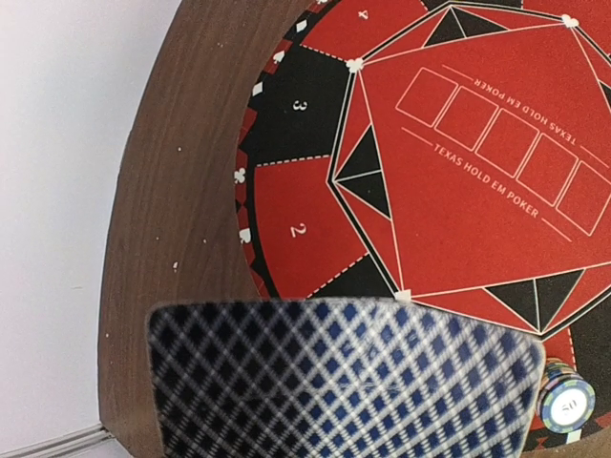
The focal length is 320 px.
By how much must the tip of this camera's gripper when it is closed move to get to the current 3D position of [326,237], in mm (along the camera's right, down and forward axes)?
(9, -53, 170)

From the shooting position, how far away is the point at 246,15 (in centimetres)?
32.5

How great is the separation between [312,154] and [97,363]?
1.606 feet

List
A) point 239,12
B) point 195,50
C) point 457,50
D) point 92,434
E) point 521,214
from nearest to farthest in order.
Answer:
point 521,214, point 457,50, point 239,12, point 195,50, point 92,434

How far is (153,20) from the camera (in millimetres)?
375

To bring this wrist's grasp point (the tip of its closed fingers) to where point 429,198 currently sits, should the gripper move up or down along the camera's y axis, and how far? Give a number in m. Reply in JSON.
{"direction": "up", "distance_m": 0.082}

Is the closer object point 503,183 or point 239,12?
point 503,183

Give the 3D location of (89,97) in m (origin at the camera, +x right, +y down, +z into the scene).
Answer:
(-0.314, -0.196, 0.342)

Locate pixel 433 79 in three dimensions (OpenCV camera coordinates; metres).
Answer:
(0.098, -0.130, 0.229)

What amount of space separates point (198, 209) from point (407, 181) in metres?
0.22

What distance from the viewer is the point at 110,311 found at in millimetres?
408

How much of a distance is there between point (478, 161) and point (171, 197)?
12.74 inches

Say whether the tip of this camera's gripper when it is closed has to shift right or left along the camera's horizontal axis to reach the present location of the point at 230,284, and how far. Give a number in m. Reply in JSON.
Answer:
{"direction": "left", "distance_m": 0.084}

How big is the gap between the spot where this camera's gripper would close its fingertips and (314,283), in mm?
173

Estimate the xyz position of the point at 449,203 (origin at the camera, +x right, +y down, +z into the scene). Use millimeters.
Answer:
(99, -26, 223)

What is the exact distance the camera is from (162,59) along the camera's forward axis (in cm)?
39.3

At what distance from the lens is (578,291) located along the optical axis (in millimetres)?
177

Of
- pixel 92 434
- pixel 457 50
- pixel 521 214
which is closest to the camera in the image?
pixel 521 214

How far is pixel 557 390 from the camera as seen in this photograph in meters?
0.15

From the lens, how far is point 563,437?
0.548 feet

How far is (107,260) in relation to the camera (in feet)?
1.36

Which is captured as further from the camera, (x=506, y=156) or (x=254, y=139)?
(x=254, y=139)

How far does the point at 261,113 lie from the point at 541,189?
259 mm

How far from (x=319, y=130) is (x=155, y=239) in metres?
0.24

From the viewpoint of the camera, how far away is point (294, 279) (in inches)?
10.76

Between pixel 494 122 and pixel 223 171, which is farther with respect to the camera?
pixel 223 171

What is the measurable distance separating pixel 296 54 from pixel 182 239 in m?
0.23
